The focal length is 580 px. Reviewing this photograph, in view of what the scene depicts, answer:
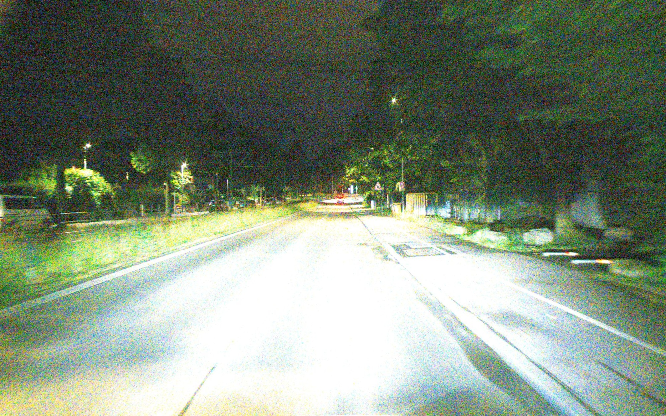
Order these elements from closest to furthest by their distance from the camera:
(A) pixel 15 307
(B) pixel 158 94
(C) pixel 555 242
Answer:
(A) pixel 15 307, (C) pixel 555 242, (B) pixel 158 94

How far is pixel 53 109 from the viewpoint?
2888 centimetres

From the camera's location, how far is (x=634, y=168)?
841 centimetres

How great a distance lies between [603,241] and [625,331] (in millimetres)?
12079

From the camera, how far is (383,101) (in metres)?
54.8

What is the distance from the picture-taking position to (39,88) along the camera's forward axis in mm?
28842

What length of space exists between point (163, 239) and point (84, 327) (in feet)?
32.4

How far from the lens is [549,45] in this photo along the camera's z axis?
24.0 ft

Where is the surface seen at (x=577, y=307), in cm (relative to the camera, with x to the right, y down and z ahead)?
(321, 125, 752)

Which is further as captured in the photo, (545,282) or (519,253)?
(519,253)

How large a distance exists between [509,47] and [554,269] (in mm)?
5526

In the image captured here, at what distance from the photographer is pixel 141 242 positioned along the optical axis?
49.1 ft

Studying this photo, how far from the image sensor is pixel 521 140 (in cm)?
2926

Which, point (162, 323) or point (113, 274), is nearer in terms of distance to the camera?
point (162, 323)

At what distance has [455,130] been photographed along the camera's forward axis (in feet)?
89.2

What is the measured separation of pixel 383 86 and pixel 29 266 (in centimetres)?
4550

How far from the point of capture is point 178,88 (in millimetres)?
53157

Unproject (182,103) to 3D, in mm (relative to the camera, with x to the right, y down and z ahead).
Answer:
(-12991, -8557, 49710)

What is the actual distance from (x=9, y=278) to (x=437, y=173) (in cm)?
4766

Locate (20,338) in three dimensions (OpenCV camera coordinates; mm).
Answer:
(-3400, 1356, 6326)

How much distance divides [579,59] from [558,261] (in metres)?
6.65

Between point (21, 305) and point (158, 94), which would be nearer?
point (21, 305)

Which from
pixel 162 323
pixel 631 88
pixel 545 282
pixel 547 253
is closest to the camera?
pixel 631 88
